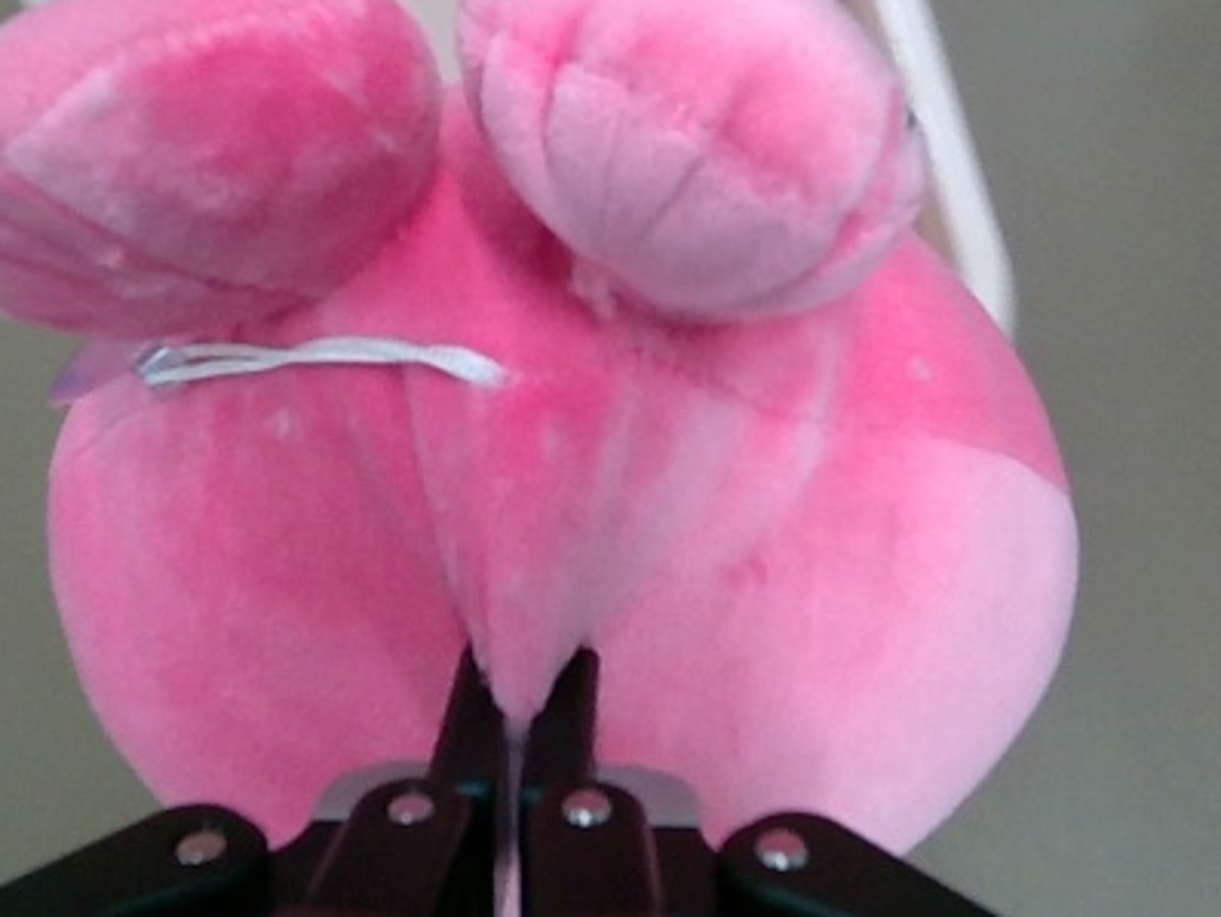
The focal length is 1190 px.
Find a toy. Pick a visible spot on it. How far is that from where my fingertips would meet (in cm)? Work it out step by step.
Where the fingertips would meet: at (536, 725), depth: about 16.4 cm
Toy: at (596, 335), depth: about 16.7 cm
Forward = object depth - fingertip depth = 16.7 - 16.4 = 0.3 cm
Right of the fingertips: about 0.8 cm
Down from the fingertips: about -5.4 cm
Total distance = sqrt(forward^2 + right^2 + down^2) = sqrt(0.3^2 + 0.8^2 + (-5.4)^2) = 5.5 cm
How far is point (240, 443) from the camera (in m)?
0.171
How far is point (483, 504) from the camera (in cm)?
15.8
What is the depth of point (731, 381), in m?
0.166
